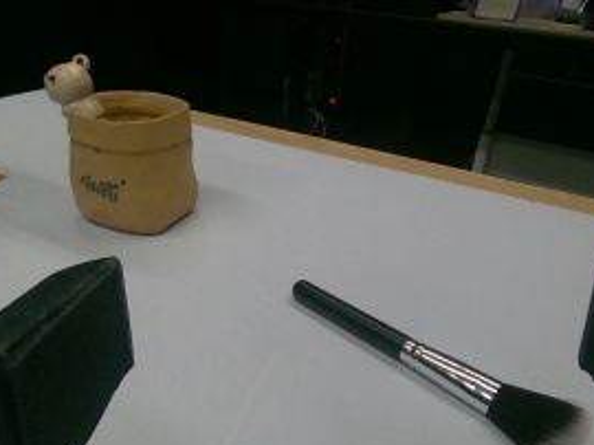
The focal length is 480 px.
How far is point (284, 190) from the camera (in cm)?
39.5
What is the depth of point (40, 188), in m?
0.375
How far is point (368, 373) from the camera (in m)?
0.225
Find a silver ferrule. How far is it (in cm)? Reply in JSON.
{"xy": [467, 382], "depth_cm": 20.8}
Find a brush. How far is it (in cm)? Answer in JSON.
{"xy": [544, 424], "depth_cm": 18.4}
